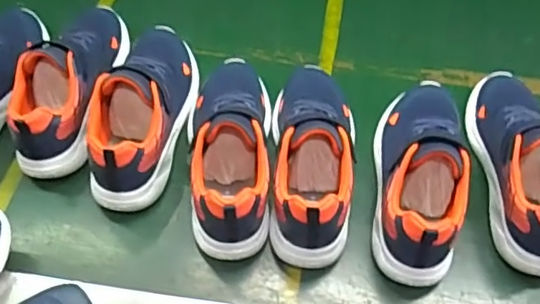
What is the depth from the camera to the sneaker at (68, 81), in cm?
71.9
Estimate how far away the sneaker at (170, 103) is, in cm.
68.7
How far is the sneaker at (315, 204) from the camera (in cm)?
64.5
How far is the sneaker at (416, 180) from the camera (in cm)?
63.0
